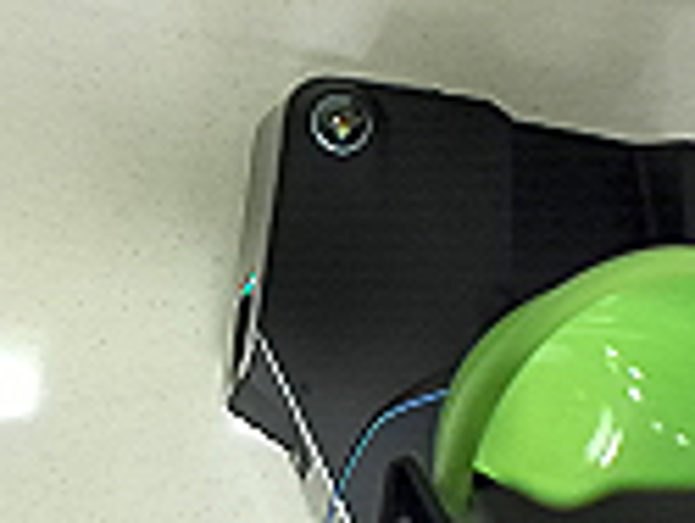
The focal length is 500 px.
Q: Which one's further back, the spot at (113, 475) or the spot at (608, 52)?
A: The spot at (608, 52)
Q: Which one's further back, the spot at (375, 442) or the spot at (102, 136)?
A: The spot at (102, 136)
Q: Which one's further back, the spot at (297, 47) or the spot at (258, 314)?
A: The spot at (297, 47)
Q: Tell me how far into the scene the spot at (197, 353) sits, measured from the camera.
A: 700mm
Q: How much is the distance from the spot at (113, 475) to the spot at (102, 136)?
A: 470mm
